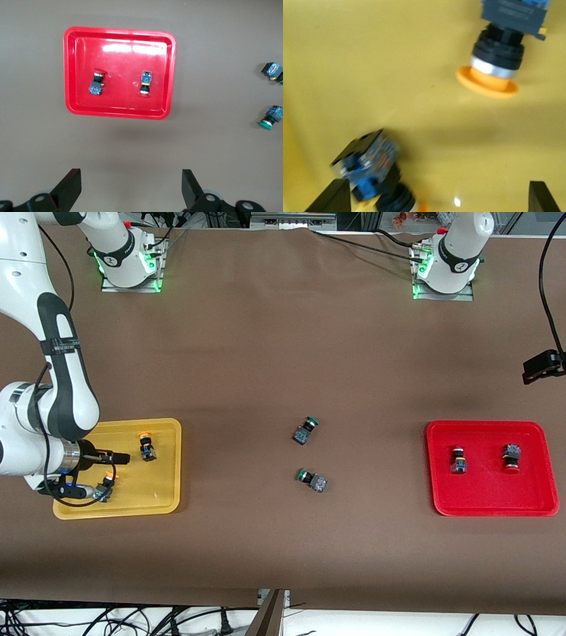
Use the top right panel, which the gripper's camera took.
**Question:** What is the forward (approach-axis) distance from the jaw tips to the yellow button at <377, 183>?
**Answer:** around 45 millimeters

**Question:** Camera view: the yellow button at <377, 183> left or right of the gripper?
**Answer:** left

